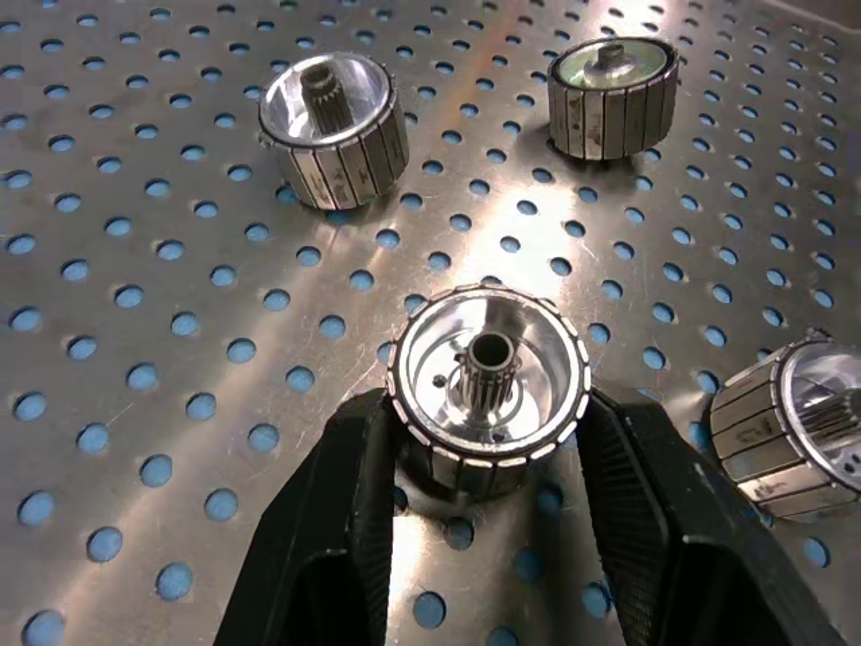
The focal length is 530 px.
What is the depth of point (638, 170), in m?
0.168
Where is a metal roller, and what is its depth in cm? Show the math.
Location: (611, 88)
Endpoints: (549, 98), (674, 98)
Span in pixels = 674 - 549 = 125 px
Physical span ≈ 3.6 cm
Distance = focal length * physical span / span in pixels = 530 * 3.6 / 125 = 15.3 cm
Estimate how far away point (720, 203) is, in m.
0.165
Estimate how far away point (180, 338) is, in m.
0.123
